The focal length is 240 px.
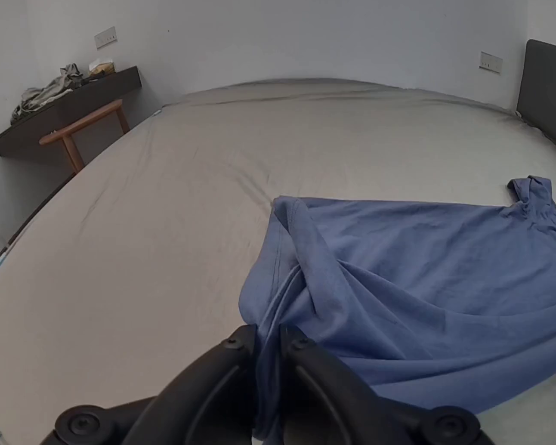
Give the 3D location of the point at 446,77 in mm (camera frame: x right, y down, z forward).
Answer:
(907, -767, 952)

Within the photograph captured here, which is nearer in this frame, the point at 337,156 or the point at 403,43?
the point at 337,156

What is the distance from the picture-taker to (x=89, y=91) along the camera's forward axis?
2.604 ft

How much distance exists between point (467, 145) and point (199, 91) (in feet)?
4.147

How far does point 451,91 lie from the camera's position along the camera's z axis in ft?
3.256

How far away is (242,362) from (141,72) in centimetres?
158.7

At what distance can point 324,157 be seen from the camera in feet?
1.618

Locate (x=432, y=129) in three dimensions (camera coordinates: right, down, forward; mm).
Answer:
(464, -276, 609)

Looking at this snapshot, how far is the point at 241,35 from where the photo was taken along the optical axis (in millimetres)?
975

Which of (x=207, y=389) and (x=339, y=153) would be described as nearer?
(x=207, y=389)

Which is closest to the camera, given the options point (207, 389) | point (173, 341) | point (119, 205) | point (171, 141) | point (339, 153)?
point (207, 389)

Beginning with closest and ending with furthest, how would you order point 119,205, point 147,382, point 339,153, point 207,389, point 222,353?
point 207,389 → point 222,353 → point 147,382 → point 119,205 → point 339,153

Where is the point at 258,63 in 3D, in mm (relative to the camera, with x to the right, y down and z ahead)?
(-90, -804, 1071)

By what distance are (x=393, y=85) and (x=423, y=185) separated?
0.968 meters

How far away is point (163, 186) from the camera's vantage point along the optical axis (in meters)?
0.458

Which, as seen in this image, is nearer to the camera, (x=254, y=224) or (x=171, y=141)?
(x=254, y=224)

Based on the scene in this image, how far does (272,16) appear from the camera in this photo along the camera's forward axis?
0.896m

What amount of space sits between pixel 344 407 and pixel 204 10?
4.700 ft

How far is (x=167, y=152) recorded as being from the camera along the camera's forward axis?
0.585 meters

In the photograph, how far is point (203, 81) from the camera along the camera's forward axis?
115.0cm

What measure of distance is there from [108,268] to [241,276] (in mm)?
210

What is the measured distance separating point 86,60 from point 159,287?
1.710 m

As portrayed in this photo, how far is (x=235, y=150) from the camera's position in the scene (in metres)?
0.549
